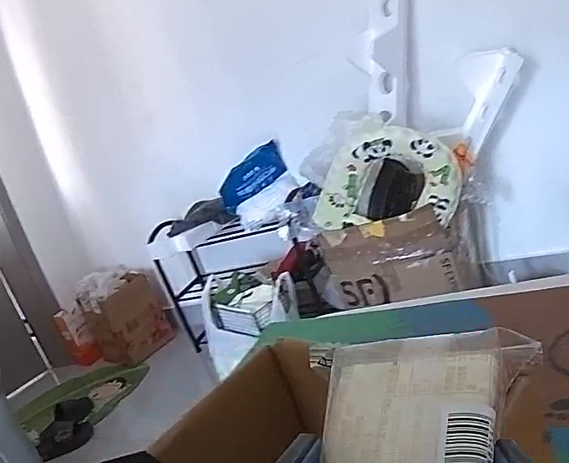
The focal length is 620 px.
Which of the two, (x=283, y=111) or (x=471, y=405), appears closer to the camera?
(x=471, y=405)

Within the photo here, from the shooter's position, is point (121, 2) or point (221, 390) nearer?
point (221, 390)

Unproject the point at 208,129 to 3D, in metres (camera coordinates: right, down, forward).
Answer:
(-0.276, -0.363, 2.200)

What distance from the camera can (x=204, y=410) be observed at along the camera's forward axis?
0.987 feet

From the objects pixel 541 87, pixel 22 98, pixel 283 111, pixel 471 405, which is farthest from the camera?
pixel 22 98

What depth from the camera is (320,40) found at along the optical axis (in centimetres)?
189.8

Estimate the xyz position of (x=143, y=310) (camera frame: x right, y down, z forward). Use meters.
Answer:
(-0.591, 0.312, 2.538)

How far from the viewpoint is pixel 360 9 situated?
5.934ft

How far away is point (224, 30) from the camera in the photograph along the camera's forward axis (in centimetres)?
202.0

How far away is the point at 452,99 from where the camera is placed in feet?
5.804

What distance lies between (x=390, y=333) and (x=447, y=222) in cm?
118.1

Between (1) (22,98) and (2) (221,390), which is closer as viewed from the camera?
(2) (221,390)

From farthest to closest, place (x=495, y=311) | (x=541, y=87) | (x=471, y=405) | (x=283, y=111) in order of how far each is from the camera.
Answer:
(x=283, y=111)
(x=541, y=87)
(x=495, y=311)
(x=471, y=405)

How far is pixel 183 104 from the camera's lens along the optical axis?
2202mm

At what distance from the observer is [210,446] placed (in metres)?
0.301

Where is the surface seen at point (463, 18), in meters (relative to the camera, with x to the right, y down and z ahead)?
(0.493, -0.626, 1.690)

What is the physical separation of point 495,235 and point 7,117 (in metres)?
2.061

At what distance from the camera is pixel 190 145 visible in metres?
2.257

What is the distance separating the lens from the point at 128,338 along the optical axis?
8.101 feet

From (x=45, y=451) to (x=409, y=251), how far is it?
4.753ft

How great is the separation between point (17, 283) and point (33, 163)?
533 mm

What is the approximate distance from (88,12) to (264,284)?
127.8cm

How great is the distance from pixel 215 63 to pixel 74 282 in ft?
4.078
